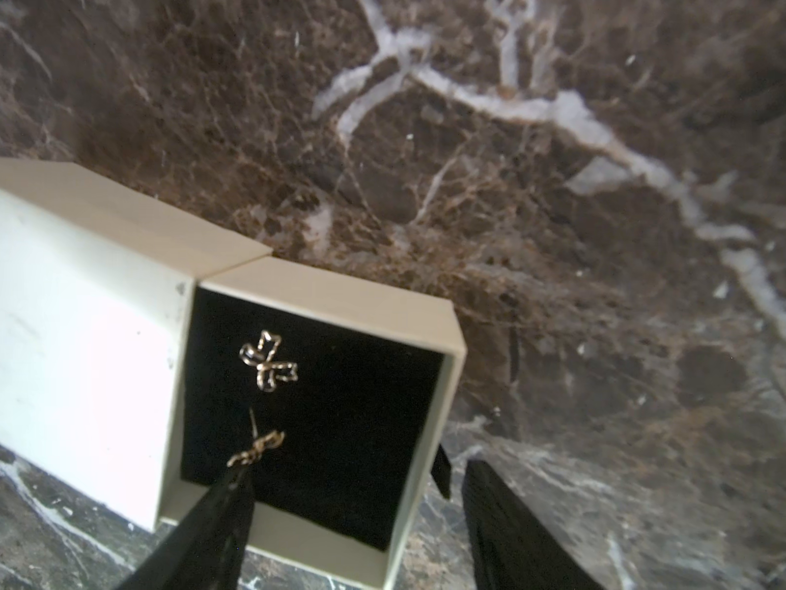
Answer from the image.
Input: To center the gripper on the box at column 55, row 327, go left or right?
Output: left
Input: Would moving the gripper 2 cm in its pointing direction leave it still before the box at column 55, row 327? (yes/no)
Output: no
